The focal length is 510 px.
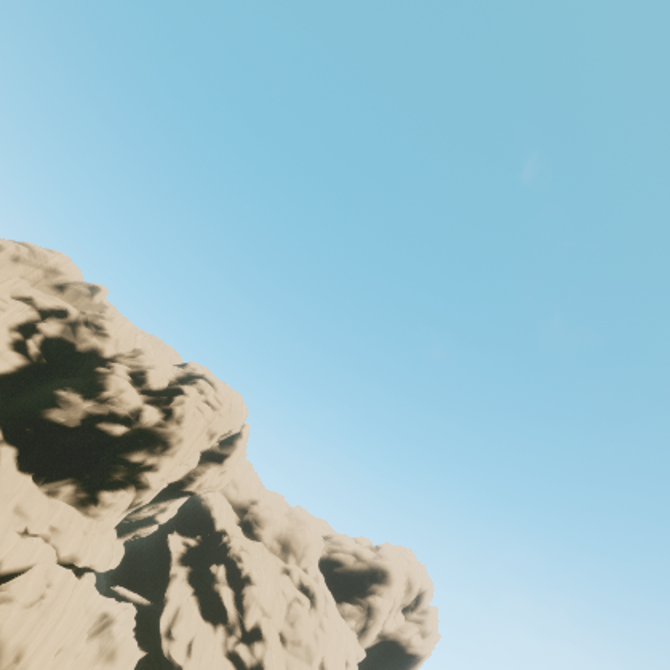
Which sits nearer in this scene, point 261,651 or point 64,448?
point 64,448

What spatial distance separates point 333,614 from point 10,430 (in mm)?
42004

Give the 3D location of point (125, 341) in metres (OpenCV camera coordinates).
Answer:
(-20.94, 0.54, 53.77)

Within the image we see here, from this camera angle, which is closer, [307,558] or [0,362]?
[0,362]

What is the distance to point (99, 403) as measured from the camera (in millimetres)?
44829

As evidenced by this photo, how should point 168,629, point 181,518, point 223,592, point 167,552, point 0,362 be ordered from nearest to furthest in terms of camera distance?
point 0,362, point 168,629, point 223,592, point 167,552, point 181,518

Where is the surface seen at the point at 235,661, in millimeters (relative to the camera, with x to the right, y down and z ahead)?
(-9361, 31820, 52277)

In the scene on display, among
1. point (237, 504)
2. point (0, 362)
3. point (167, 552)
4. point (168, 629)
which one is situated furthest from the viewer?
point (237, 504)

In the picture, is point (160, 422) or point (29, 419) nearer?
point (29, 419)

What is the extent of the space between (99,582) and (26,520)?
5399 centimetres

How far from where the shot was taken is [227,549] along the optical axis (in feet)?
208

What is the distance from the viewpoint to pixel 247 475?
79550 millimetres

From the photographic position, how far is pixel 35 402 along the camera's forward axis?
43.0m

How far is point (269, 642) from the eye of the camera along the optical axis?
55.0 meters

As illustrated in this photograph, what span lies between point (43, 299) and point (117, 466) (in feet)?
65.2

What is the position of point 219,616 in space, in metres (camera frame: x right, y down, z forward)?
(-11.56, 29.03, 55.25)

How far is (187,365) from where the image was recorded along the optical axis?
58.4 metres

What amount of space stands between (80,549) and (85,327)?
21656 millimetres

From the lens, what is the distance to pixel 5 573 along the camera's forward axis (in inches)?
1392

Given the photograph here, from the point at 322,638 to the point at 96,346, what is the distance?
131 ft

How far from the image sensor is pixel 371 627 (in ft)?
258

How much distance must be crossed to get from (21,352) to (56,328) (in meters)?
3.82

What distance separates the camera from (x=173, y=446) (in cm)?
4648
